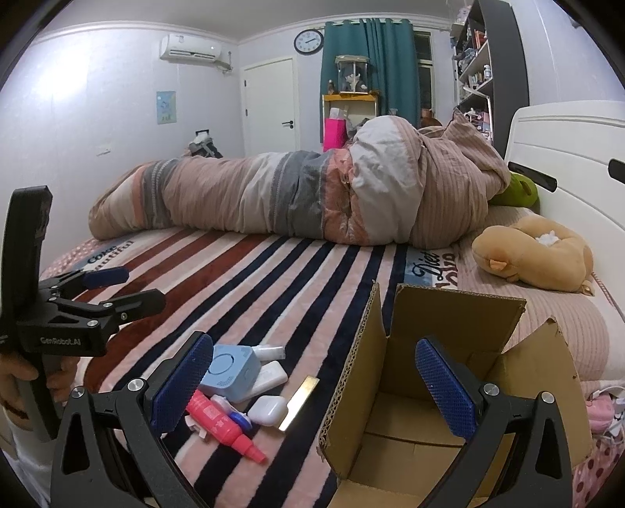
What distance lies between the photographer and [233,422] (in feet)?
0.72

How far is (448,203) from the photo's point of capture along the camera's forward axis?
1.607 ft

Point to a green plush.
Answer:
(516,192)

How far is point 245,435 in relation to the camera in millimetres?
229

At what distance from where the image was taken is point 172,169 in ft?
2.25

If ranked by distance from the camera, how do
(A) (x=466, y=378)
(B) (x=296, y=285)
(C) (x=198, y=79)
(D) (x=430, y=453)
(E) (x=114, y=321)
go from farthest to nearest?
(C) (x=198, y=79) → (B) (x=296, y=285) → (D) (x=430, y=453) → (E) (x=114, y=321) → (A) (x=466, y=378)

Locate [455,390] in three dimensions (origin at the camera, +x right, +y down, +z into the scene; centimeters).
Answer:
(5.2, 4.4, 6.7)

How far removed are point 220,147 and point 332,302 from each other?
122.35 inches

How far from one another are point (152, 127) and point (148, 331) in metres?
2.50

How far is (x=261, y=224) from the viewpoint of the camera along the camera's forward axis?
0.68 metres

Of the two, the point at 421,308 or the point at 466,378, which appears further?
the point at 421,308

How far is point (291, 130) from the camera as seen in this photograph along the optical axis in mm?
2839

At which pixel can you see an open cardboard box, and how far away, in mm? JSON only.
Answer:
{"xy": [405, 417], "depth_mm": 240}

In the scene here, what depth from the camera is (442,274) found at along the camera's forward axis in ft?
1.68

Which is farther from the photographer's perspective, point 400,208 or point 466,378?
point 400,208

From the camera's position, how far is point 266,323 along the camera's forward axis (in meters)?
0.40

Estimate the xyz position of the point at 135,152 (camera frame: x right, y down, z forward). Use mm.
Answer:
(-1744, -1130, 1696)

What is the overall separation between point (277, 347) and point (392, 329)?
179 millimetres

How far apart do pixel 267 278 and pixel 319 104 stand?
2868mm
